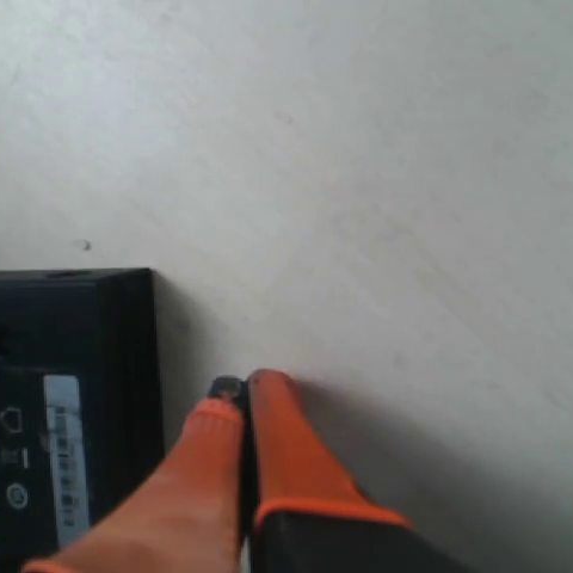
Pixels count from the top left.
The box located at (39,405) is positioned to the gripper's left.
